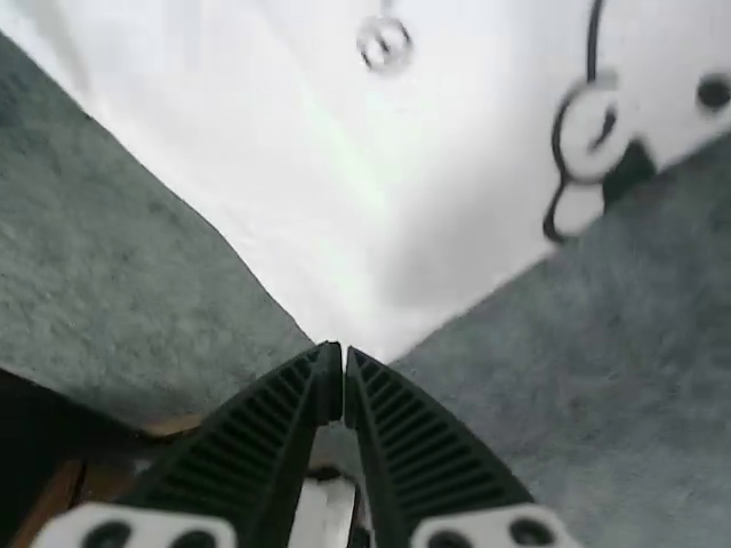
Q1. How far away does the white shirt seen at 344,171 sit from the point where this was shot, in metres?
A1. 0.169 m

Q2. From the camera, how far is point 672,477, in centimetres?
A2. 25.1 cm

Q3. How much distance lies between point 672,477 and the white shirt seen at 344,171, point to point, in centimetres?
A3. 22.0 cm

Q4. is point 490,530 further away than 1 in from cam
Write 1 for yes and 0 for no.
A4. 1

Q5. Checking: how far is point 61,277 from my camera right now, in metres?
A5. 0.206 m

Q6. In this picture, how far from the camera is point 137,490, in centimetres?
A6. 8.2 cm

